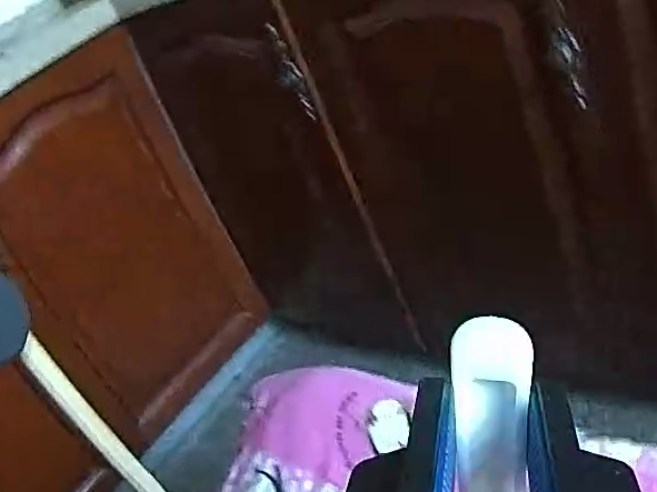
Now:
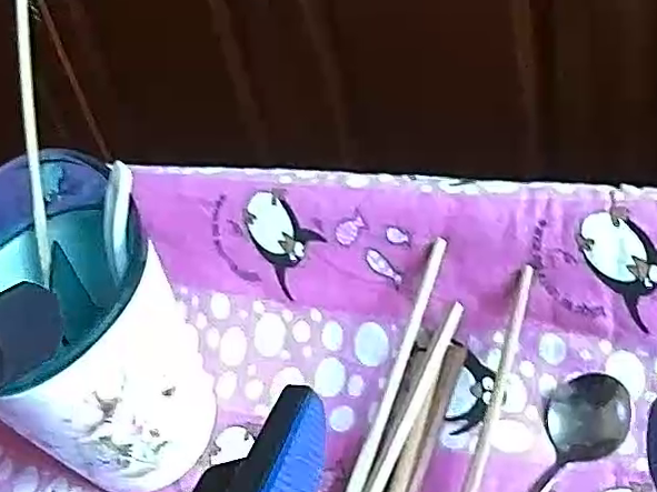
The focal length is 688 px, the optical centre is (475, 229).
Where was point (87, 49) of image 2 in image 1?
[370, 156]
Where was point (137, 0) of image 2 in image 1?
[436, 112]
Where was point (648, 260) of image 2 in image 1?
out of view
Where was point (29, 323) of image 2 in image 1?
moved
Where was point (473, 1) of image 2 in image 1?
out of view
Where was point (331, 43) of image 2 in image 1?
out of view
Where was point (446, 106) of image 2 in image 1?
out of view
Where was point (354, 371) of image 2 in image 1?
out of view
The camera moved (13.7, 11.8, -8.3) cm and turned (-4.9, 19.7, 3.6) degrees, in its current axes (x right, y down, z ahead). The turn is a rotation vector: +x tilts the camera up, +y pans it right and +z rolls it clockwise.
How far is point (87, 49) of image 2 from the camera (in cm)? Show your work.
Same point in image 1: (370, 156)
Lens distortion: too large to triangulate
Depth by eye ≈ 90.8 cm
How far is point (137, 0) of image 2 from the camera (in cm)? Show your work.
Same point in image 1: (436, 112)
Lens distortion: too large to triangulate
Depth by eye ≈ 83.8 cm
